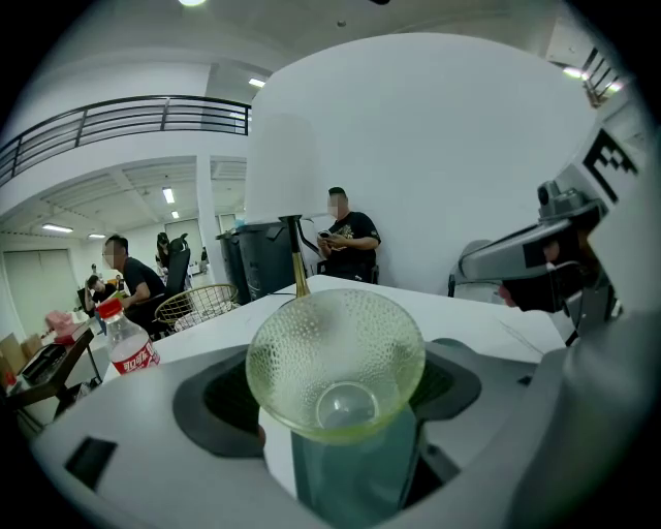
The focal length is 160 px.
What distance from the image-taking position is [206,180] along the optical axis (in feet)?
6.09

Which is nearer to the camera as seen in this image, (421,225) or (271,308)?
(271,308)

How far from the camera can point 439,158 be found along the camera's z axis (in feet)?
2.71

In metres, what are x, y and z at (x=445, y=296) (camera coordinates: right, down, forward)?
(0.882, 0.238, 1.039)

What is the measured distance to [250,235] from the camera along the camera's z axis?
1130 mm

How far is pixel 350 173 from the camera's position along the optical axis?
1289 millimetres

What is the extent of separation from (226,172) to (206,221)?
1.50 metres

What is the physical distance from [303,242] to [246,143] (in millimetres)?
2502

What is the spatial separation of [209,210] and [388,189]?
2516 mm

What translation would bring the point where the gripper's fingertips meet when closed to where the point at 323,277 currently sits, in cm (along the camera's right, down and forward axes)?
(-3.8, -0.7, 48.2)

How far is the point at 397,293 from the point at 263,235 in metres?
1.05

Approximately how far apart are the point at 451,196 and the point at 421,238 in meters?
0.37

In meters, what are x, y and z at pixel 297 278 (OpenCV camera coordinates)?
(-0.065, 0.025, 0.295)

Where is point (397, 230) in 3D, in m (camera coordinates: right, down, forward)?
(0.526, -0.277, 1.182)

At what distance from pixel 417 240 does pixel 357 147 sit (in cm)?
95.1

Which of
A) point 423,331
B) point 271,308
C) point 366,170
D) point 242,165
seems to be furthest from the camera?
point 242,165

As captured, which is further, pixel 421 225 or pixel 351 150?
pixel 351 150

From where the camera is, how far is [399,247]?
1.21 m

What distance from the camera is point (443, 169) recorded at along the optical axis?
2.741 feet

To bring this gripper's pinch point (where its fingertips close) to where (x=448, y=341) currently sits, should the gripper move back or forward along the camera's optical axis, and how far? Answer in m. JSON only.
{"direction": "forward", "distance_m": 0.076}

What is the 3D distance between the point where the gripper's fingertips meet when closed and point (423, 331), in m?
0.22

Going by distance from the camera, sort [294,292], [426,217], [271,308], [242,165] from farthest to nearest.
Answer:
[242,165] → [426,217] → [294,292] → [271,308]

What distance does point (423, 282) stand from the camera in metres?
1.14

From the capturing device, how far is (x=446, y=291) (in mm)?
1028

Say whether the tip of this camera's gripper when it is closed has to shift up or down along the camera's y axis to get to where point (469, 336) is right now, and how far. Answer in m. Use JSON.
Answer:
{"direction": "down", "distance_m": 0.070}

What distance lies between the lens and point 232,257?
173.5 cm

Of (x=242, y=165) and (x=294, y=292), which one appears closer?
(x=294, y=292)
